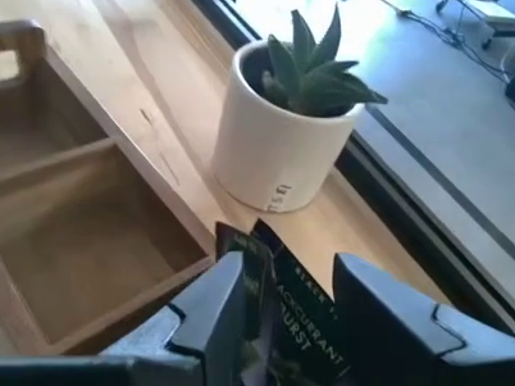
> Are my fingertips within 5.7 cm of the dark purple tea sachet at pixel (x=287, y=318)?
Yes
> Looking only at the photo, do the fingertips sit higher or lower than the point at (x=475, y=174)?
Lower
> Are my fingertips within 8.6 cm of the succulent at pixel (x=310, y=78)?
No
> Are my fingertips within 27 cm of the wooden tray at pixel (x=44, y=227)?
Yes
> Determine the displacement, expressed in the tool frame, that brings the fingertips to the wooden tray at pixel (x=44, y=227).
Left 11.2 cm, down 2.7 cm and forward 8.4 cm
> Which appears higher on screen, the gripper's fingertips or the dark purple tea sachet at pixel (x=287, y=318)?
The gripper's fingertips
